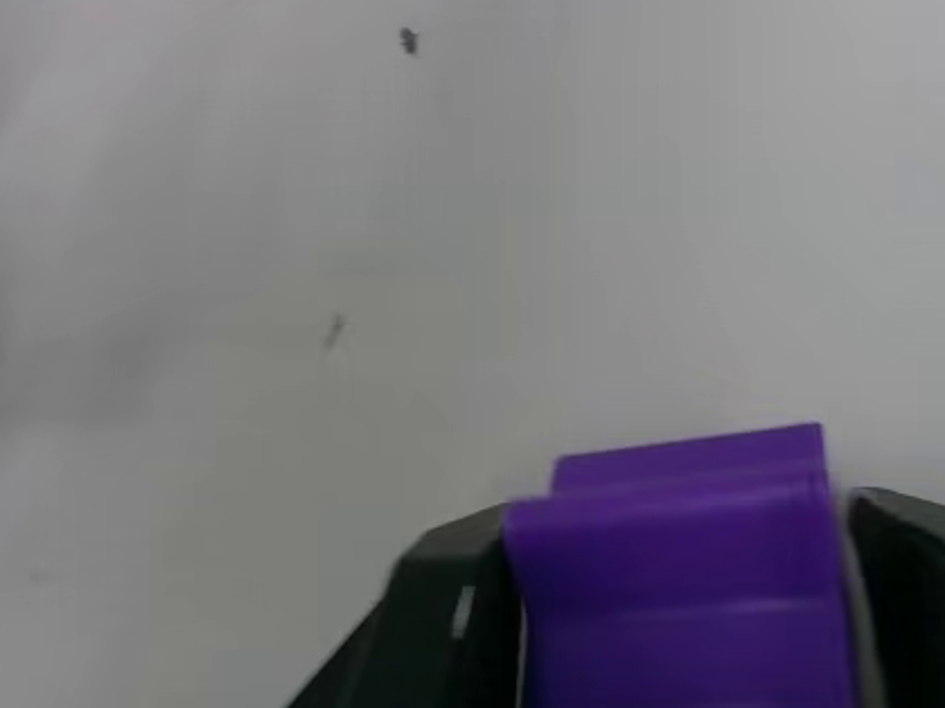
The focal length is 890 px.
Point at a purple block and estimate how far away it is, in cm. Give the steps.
Pixel: (679, 564)
Edges: (528, 612), (842, 585)
Size in the image = √((842 - 528)² + (612 - 585)²) = 315 px
Actual size ≈ 3.0 cm
Depth = focal length × actual size / size in the image = 890 × 3.0 / 315 = 8.5 cm
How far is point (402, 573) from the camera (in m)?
0.076
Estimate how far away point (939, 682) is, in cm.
7.7
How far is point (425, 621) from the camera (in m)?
0.071
